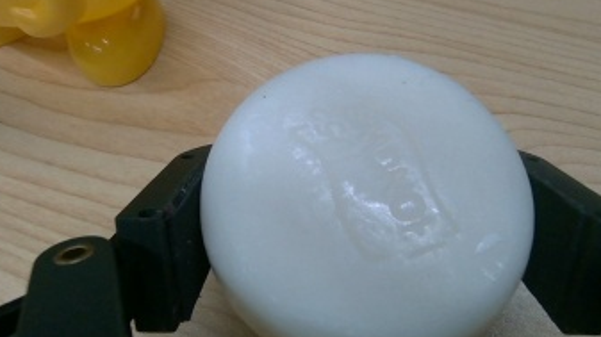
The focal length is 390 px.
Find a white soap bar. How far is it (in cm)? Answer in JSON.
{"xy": [368, 202], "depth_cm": 6.1}
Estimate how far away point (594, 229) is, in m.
0.064
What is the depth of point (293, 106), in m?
0.070
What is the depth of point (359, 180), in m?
0.063
